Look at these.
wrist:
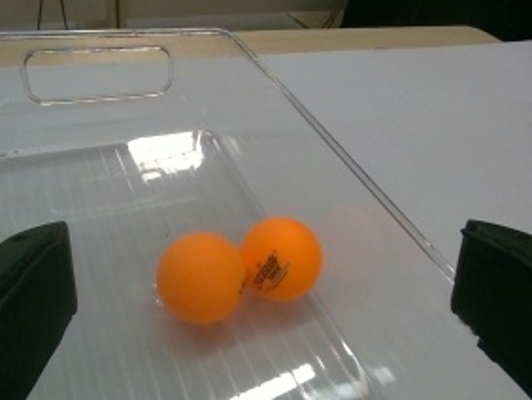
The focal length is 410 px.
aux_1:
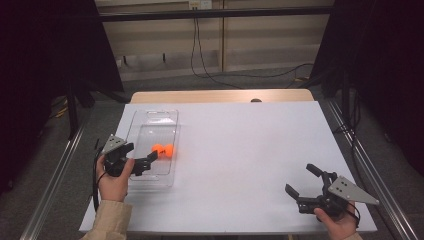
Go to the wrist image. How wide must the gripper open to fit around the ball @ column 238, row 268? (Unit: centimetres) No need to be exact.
I'd estimate 4 centimetres.
